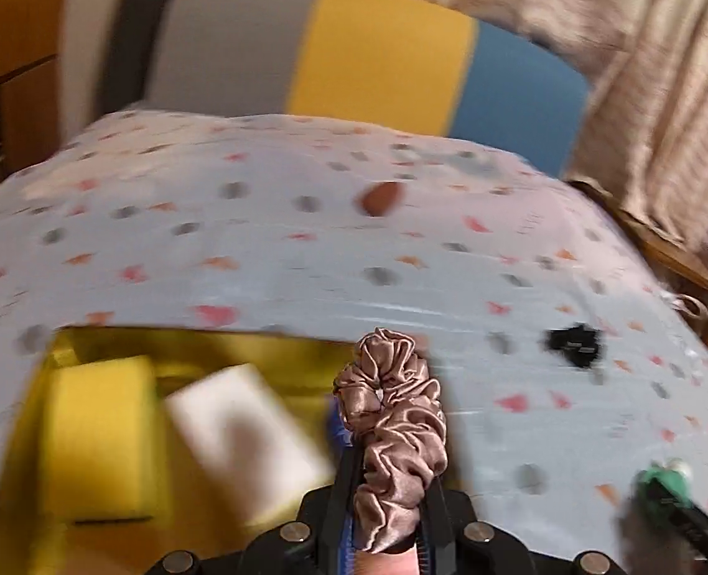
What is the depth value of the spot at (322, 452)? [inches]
about 10 inches
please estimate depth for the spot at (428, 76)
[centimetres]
about 82 centimetres
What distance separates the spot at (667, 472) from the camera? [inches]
about 10 inches
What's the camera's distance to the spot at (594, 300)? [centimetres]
about 50 centimetres
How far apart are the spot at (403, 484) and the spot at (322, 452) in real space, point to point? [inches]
about 7 inches
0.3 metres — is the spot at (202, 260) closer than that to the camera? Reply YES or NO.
NO
